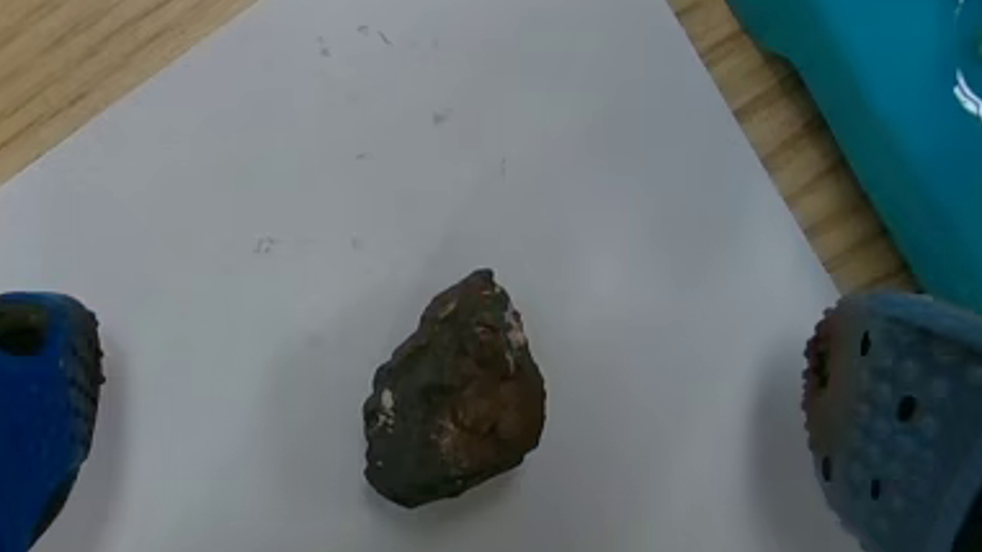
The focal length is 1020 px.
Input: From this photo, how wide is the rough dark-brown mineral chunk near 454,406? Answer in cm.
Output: 2.1 centimeters
